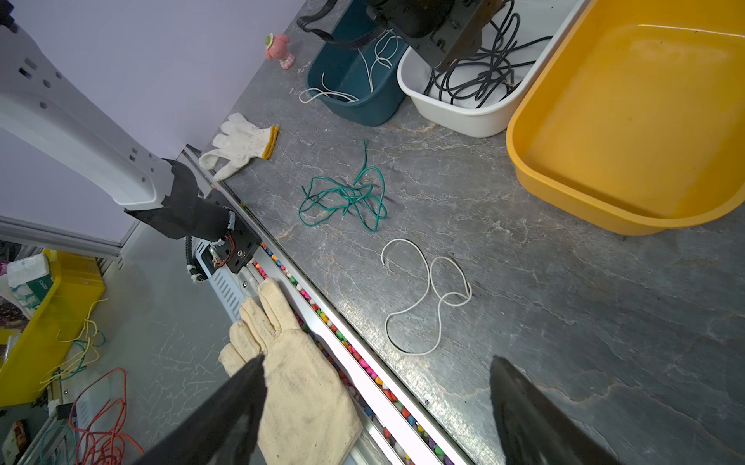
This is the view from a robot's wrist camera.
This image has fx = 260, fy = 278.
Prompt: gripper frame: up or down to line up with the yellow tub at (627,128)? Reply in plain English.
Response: For pointing at the yellow tub at (627,128), the required vertical shift in the gripper's frame is up.

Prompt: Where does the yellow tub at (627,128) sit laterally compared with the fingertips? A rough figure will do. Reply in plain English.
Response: The off-center distance of the yellow tub at (627,128) from the gripper centerline is 261 millimetres to the right.

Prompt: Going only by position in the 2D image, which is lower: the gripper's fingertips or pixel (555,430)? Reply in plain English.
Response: Pixel (555,430) is lower in the 2D image.

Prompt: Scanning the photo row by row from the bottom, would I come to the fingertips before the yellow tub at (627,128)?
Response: Yes.

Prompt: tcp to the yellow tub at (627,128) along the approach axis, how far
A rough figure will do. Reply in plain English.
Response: The yellow tub at (627,128) lies ahead of the gripper tips, along the gripper axis, by 217 millimetres.

